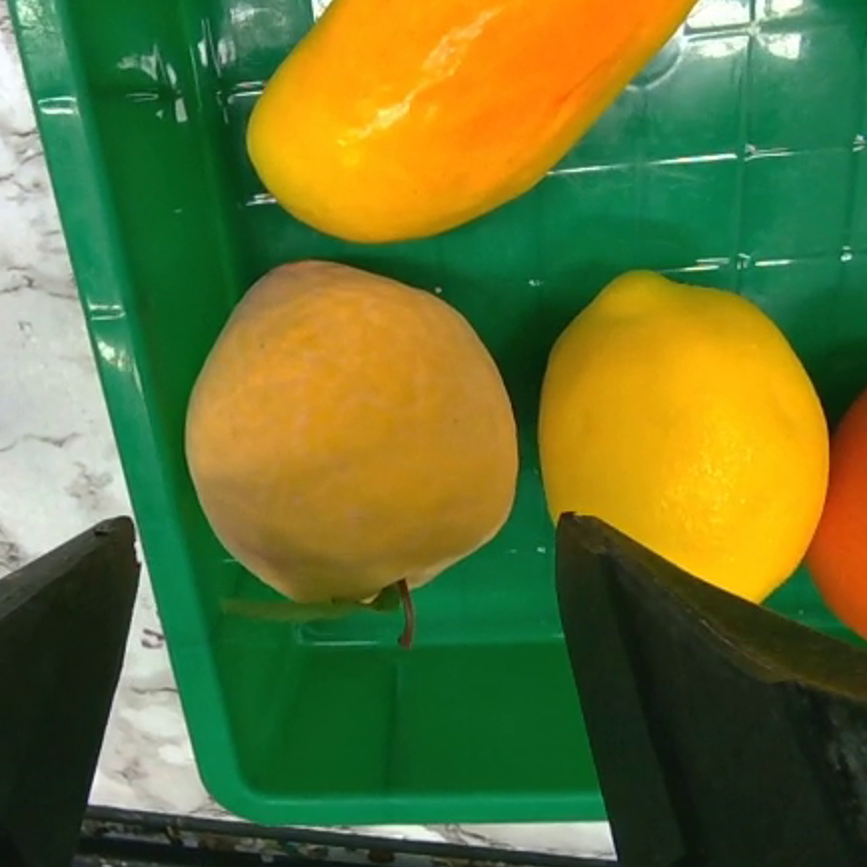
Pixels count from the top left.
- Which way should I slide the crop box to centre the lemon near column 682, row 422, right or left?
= right
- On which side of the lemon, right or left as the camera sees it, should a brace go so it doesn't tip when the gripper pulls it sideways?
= left
